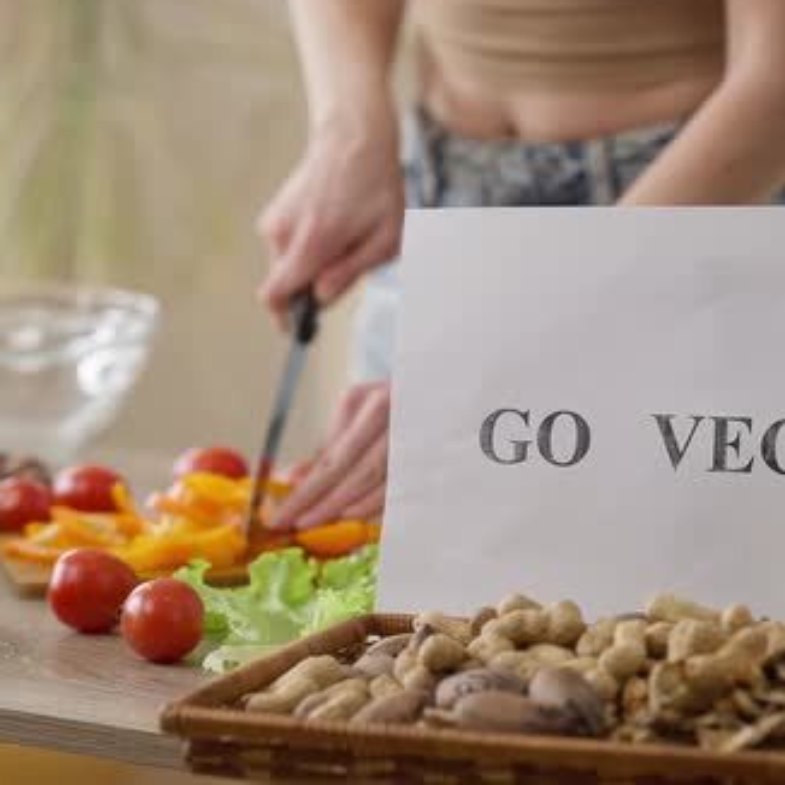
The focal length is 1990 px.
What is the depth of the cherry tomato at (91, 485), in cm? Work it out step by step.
Edges: (53, 484), (121, 483)
Physical size ≈ 6.1 cm
Size in pixels = √((121 − 53)² + (484 − 483)²) = 68 px
Depth = focal length × physical size ÷ size in pixels = 1990 × 6.1 ÷ 68 = 178.5 cm
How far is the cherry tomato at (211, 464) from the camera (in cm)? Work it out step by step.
Edges: (173, 466), (249, 466)
Physical size ≈ 7.0 cm
Size in pixels = 249 − 173 = 76 px
Depth = focal length × physical size ÷ size in pixels = 1990 × 7.0 ÷ 76 = 183.3 cm
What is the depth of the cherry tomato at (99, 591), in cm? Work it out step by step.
Edges: (107, 551), (69, 628)
Physical size ≈ 5.9 cm
Size in pixels = √((107 − 69)² + (628 − 551)²) = 86 px
Depth = focal length × physical size ÷ size in pixels = 1990 × 5.9 ÷ 86 = 136.5 cm
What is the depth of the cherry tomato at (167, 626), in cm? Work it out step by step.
Edges: (162, 577), (162, 664)
Physical size ≈ 5.6 cm
Size in pixels = 664 − 577 = 87 px
Depth = focal length × physical size ÷ size in pixels = 1990 × 5.6 ÷ 87 = 128.1 cm
